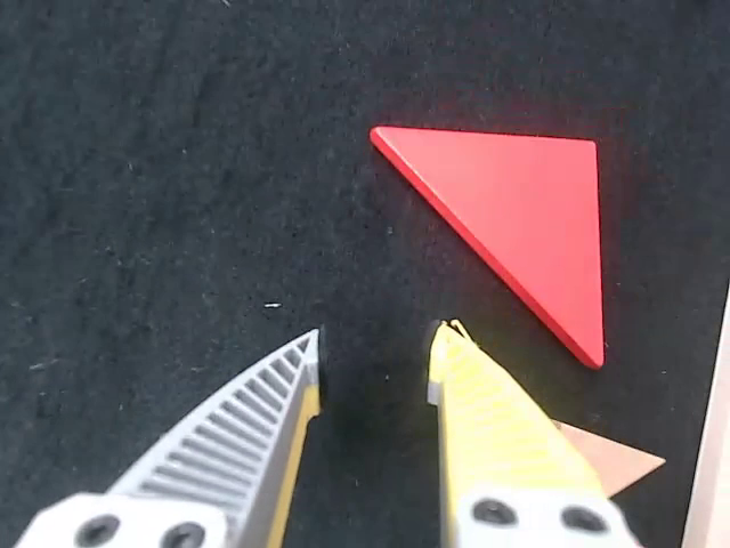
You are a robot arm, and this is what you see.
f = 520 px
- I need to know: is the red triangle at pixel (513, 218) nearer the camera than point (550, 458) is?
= No
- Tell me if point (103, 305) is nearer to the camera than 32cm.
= Yes
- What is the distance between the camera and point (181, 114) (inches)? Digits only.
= 6.0
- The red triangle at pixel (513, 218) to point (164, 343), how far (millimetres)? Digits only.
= 106
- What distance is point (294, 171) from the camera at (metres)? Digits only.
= 0.153
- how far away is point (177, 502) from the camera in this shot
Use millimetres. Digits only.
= 74
